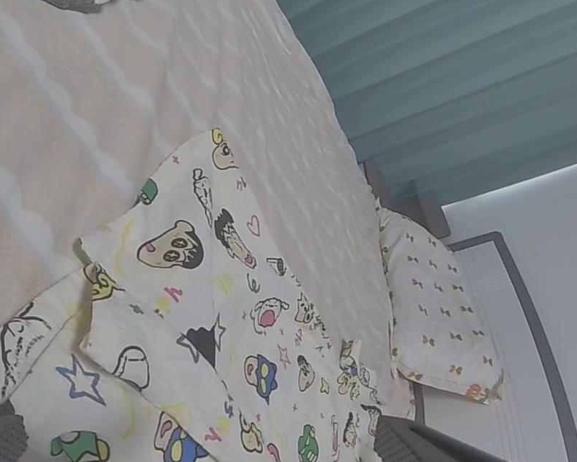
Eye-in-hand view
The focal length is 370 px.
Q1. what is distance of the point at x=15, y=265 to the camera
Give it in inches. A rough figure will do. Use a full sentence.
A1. The point at x=15, y=265 has a depth from the camera of 6 in.

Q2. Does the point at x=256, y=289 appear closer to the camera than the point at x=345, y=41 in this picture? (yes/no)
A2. Yes

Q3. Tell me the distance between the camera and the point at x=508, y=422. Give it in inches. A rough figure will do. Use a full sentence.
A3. Along the camera's viewing axis, the point at x=508, y=422 is 38 in out.

